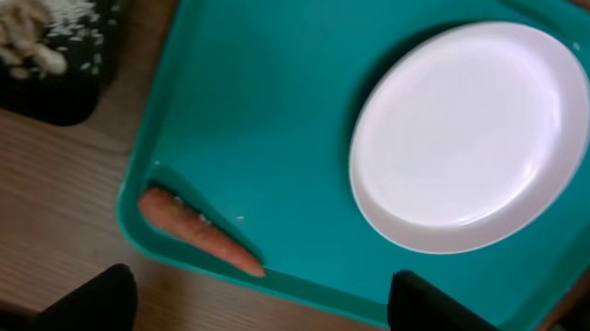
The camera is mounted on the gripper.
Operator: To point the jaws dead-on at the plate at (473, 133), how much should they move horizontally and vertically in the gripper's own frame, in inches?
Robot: 6.6 in right and 1.8 in down
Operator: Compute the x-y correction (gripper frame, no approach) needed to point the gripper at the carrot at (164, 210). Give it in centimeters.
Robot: 7.3 cm left and 9.2 cm down
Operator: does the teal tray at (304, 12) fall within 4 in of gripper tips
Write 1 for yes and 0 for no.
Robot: 0
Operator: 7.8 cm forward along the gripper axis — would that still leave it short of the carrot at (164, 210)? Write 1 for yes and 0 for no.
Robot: 1
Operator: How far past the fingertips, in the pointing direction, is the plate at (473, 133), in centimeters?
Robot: 20.6 cm
